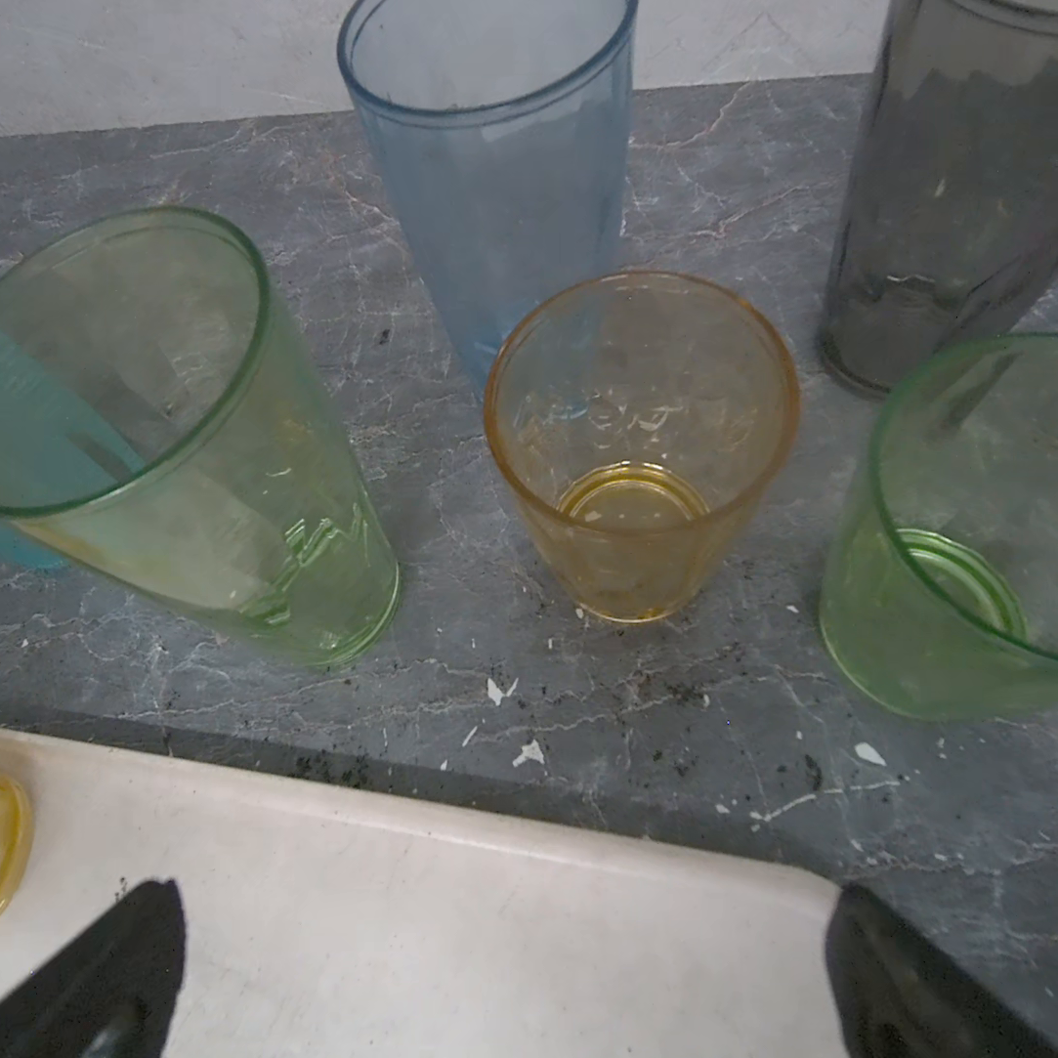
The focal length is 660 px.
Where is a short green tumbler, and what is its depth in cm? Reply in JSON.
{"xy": [144, 315], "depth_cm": 17.7}
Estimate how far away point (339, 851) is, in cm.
22.4
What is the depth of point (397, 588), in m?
0.26
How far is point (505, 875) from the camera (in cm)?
21.2
